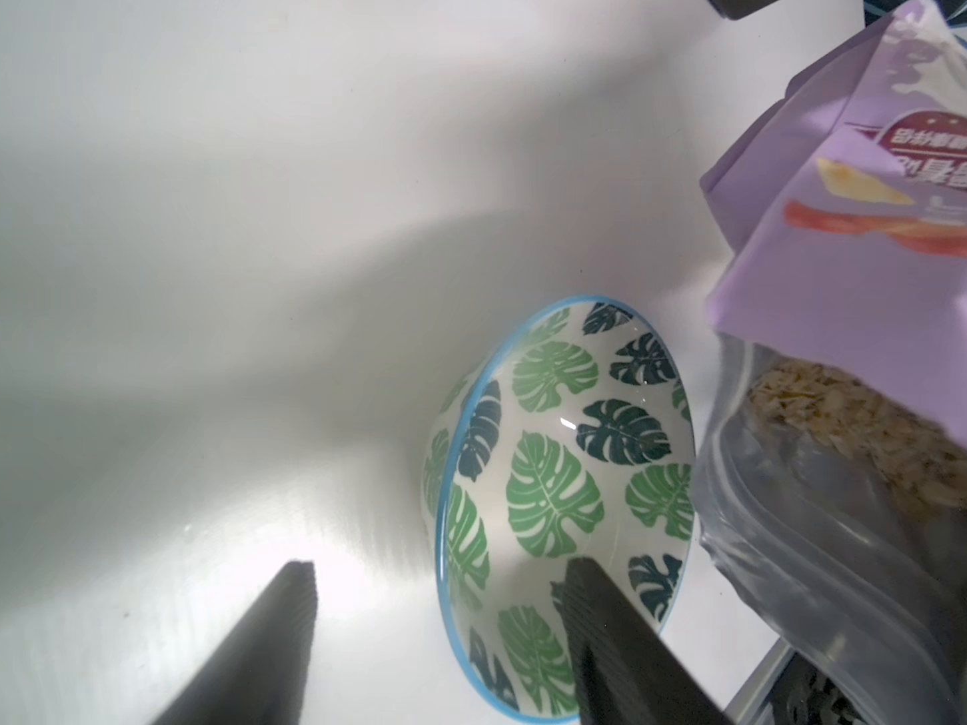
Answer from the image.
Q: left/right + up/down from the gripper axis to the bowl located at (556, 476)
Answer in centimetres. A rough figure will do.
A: right 5 centimetres, down 5 centimetres
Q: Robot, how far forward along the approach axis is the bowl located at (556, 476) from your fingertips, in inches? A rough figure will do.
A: 3 inches
